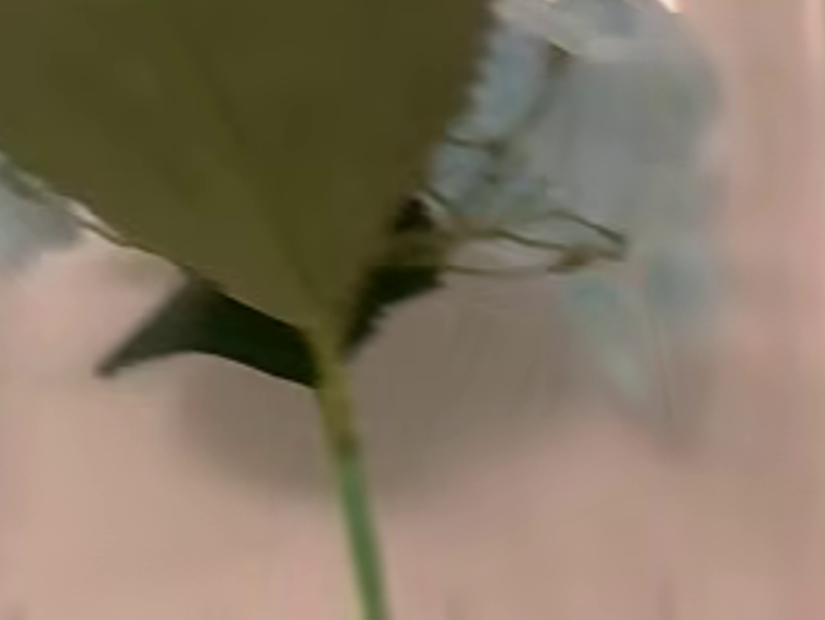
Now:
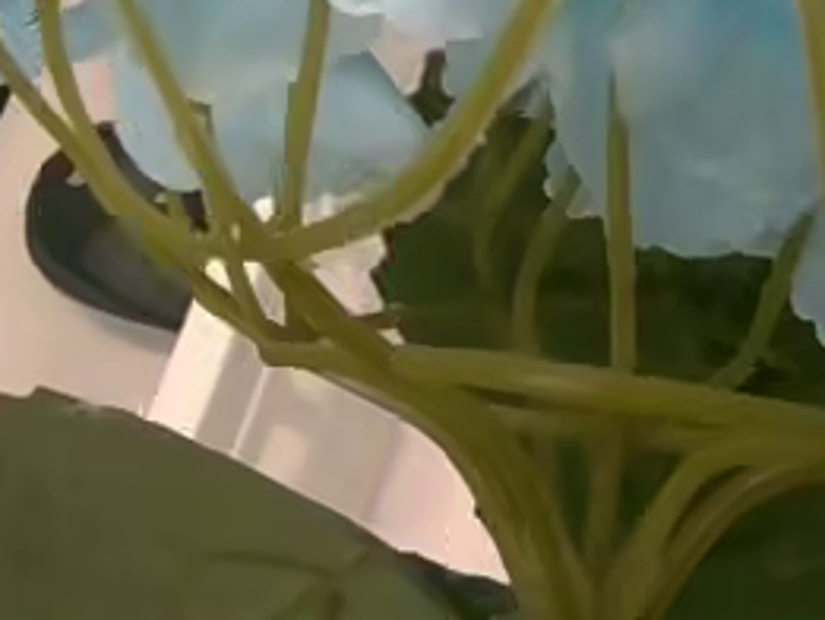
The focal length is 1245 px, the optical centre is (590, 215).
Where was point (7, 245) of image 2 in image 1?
out of view
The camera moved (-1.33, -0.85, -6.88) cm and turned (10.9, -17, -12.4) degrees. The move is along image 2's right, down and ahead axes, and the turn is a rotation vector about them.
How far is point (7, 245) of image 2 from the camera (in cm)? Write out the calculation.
In image 1: out of view, so can't triangulate
Depth ≈ 49.1 cm
